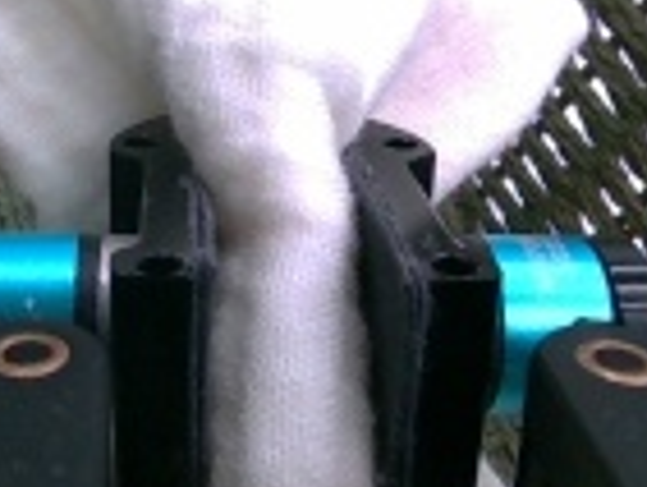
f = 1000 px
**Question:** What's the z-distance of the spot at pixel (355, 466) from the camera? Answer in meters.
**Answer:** I'd say 0.089 m.

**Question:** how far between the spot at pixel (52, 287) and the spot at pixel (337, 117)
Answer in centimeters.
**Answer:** My estimate is 3.9 cm.

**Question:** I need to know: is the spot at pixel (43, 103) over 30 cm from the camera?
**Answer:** No

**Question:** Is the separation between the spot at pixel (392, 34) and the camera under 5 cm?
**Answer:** No

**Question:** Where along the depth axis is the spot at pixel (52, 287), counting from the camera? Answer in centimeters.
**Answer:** That's 8.2 cm.

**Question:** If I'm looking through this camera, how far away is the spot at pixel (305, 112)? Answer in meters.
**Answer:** It's roughly 0.099 m from the lens.

